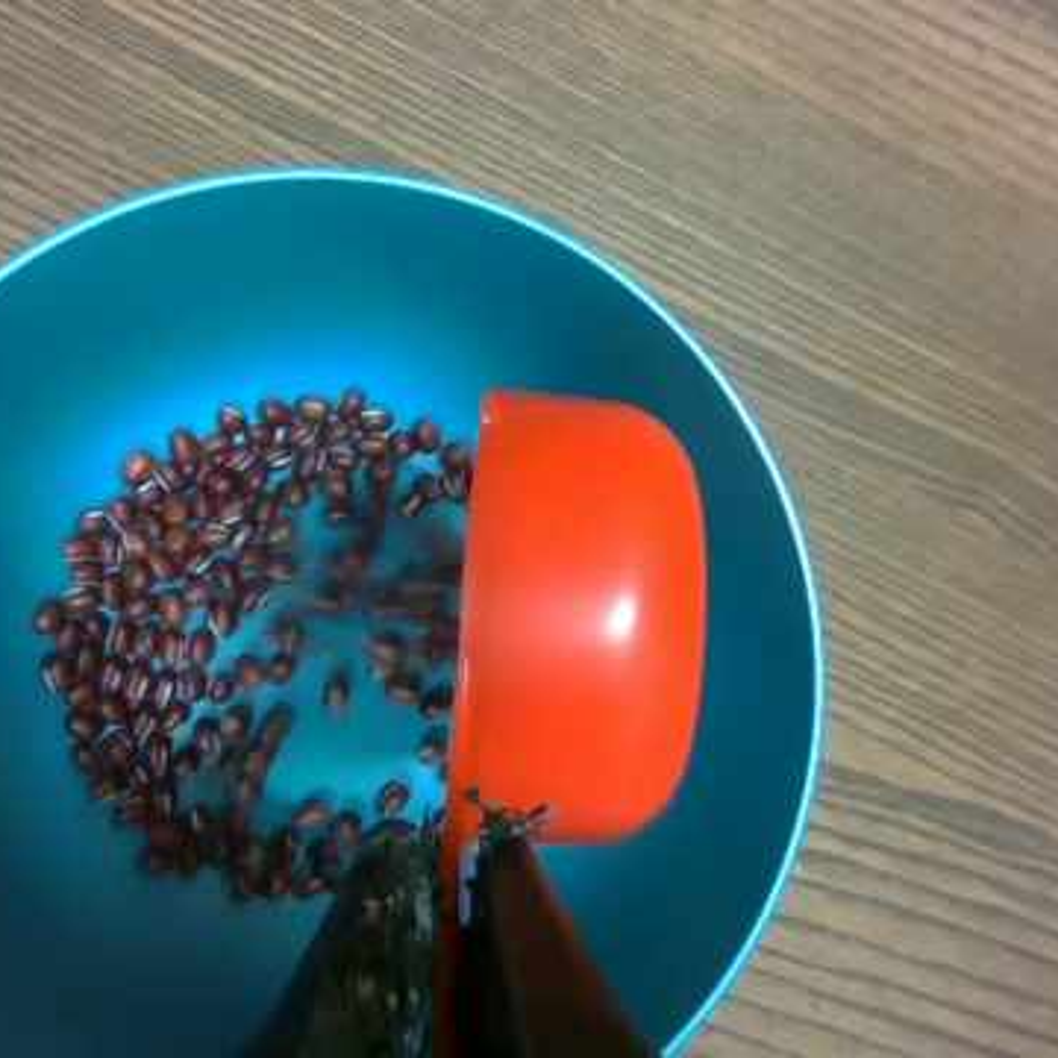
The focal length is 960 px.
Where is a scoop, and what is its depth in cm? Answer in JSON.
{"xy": [586, 545], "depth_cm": 11.2}
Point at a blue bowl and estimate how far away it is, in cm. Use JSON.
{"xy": [292, 280], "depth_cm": 18.2}
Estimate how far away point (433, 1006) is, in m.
0.062
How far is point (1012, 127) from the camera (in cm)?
30.9
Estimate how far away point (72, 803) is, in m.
0.186
